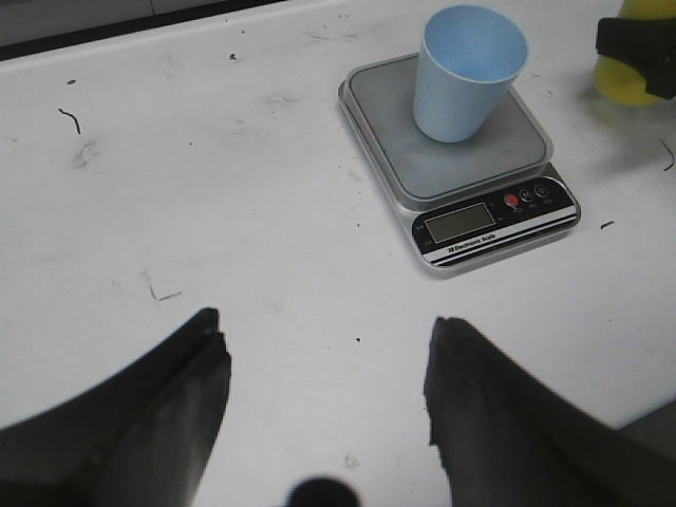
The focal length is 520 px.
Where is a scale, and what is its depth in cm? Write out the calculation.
Location: (475, 201)
Endpoints: (385, 189), (532, 116)
Span in the image = √((532 - 385)² + (189 - 116)²) = 164 px
Actual span ≈ 14.6 cm
Distance from the camera = focal length · actual span / span in the image = 520 · 14.6 / 164 = 46.3 cm
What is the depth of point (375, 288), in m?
0.40
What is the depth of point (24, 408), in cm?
34.2
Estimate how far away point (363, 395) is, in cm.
36.3
